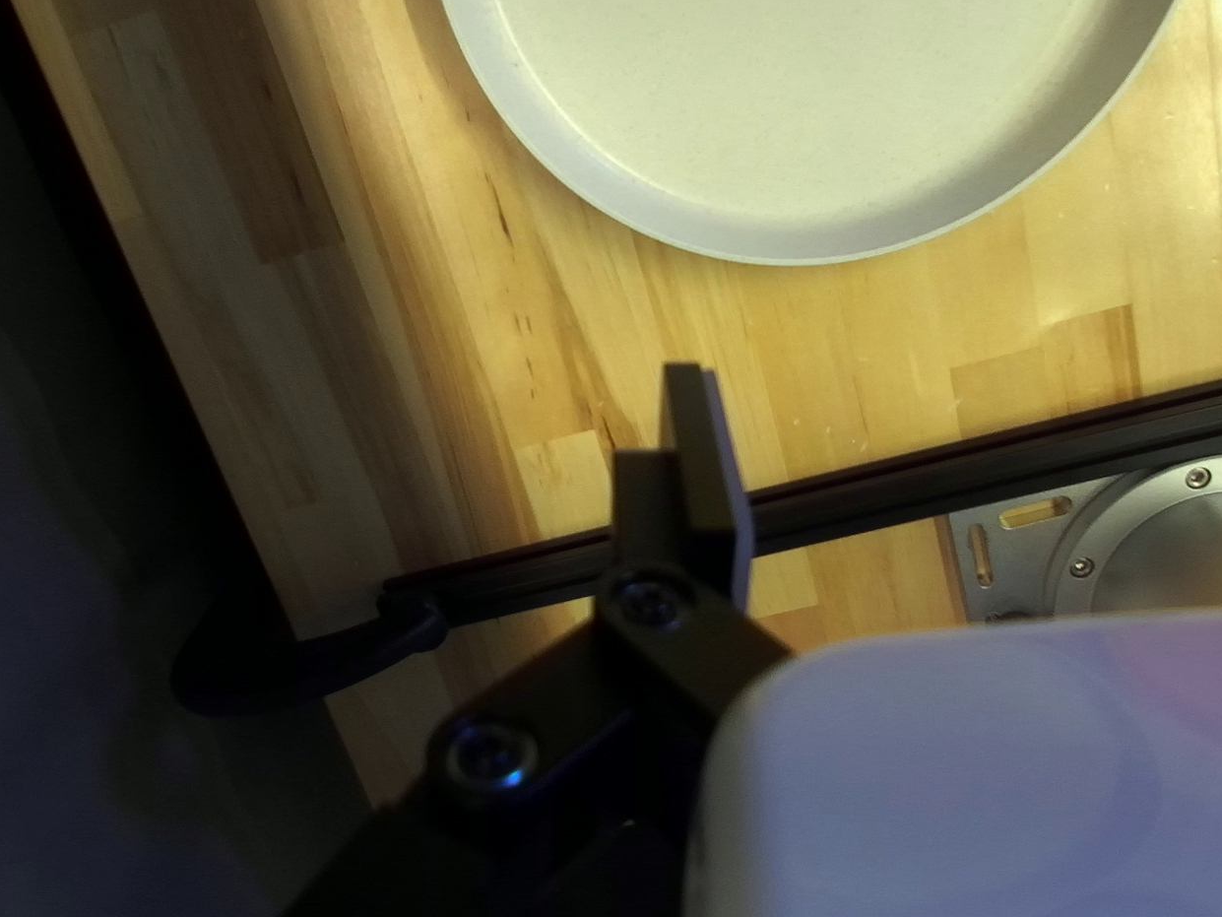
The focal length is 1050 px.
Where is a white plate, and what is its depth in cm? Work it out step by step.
Pixel: (800, 43)
Edge pixels: (468, 58), (1141, 58)
Span in the image = 1141 - 468 = 673 px
Physical span ~ 22.5 cm
Distance = focal length * physical span / span in the image = 1050 * 22.5 / 673 = 35.1 cm
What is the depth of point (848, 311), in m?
0.399
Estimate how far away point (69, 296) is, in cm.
47.4
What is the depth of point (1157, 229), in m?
0.384
